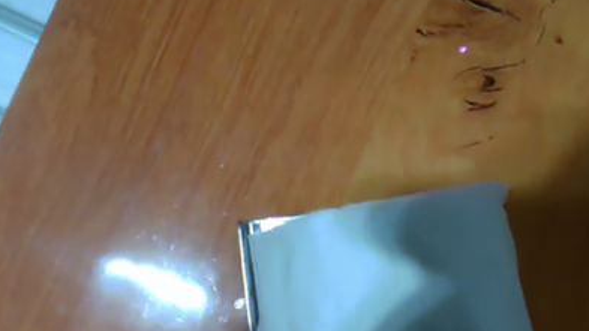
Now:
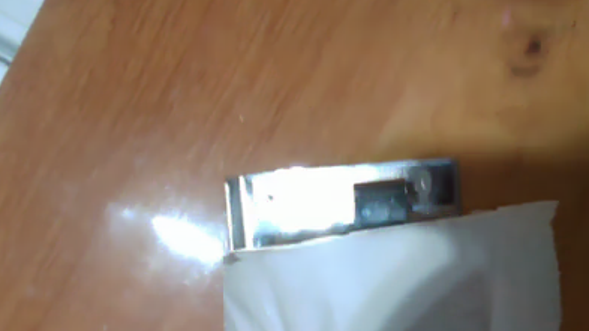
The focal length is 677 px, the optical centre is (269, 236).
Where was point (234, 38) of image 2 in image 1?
[210, 92]
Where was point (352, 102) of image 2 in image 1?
[325, 144]
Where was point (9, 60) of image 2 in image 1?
out of view
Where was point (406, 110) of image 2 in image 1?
[376, 148]
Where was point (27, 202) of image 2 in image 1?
[20, 259]
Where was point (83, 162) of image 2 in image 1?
[73, 217]
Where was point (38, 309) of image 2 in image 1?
out of view
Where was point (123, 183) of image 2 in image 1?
[112, 234]
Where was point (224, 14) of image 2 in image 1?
[199, 70]
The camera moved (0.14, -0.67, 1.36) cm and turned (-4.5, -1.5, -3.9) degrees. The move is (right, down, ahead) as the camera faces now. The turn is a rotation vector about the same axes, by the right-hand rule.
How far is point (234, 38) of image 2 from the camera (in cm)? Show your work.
In image 1: (210, 92)
Lens distortion: small
Corrected for the turn = (210, 92) rotated by (4.5, 1.5, 3.9) degrees = (239, 33)
Disparity in x = 239 - 234 = 5 px, too small to triangulate
Estimated depth ≈ 30.7 cm
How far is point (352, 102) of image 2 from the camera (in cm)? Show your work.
In image 1: (325, 144)
Lens distortion: small
Corrected for the turn = (325, 144) rotated by (4.5, 1.5, 3.9) degrees = (352, 94)
Disparity in y = 94 - 102 = -8 px, too small to triangulate
Estimated depth ≈ 30.7 cm
